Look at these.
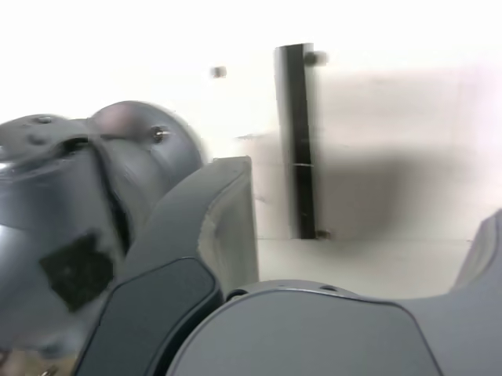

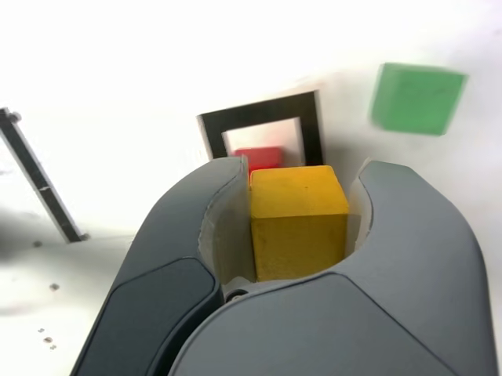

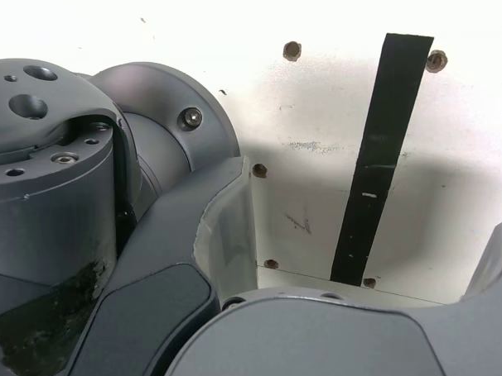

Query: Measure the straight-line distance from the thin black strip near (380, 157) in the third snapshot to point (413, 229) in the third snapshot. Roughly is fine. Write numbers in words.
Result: five centimetres
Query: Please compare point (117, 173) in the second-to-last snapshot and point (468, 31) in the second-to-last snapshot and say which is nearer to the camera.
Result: point (468, 31) in the second-to-last snapshot
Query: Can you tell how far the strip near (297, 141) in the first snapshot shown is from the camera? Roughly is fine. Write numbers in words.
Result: twenty-two centimetres
